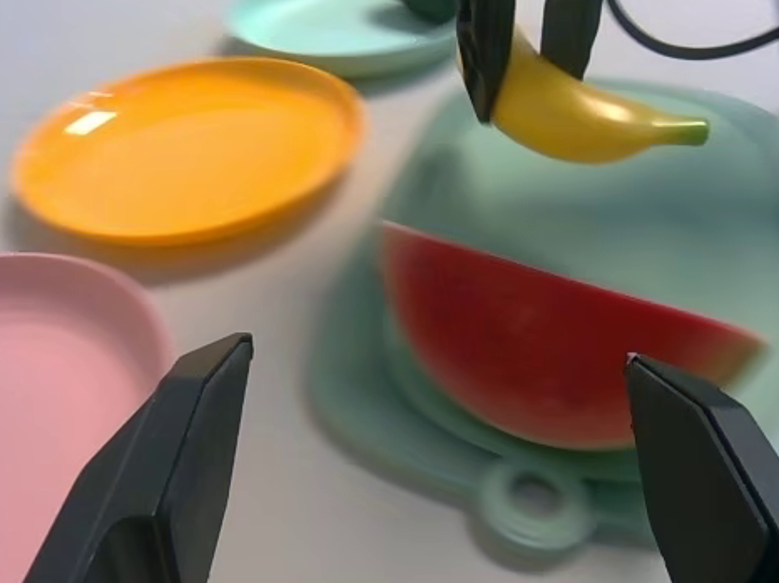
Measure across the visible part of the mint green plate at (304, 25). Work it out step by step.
True size ≈ 14.5 cm
Edge pixels: (232, 34), (411, 14)
Size in pixels = sqrt((411 - 232)^2 + (34 - 14)^2) = 180 px
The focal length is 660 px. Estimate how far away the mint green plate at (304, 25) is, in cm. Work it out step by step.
Distance = focal length * true size / size in pixels = 660 * 14.5 / 180 = 53.2 cm
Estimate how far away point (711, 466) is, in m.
0.093
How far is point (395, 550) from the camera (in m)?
0.218
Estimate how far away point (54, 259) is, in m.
0.302
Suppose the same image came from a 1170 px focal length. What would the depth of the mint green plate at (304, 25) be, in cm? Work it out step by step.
Distance = focal length * true size / size in pixels = 1170 * 14.5 / 180 = 94.2 cm
